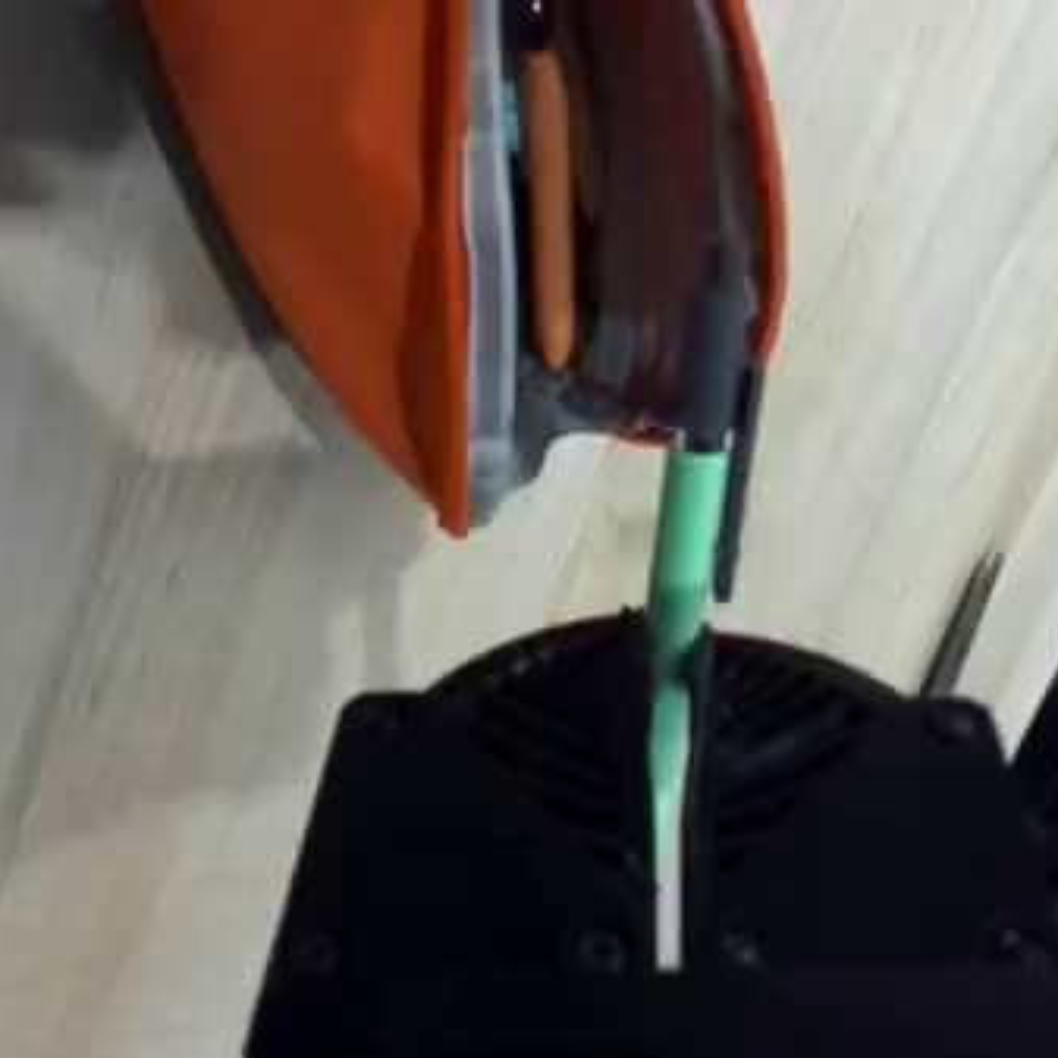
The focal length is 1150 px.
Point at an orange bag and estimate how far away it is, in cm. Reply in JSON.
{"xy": [340, 124], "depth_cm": 20.2}
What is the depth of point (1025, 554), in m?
0.514
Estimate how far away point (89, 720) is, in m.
0.289
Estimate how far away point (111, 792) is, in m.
0.301
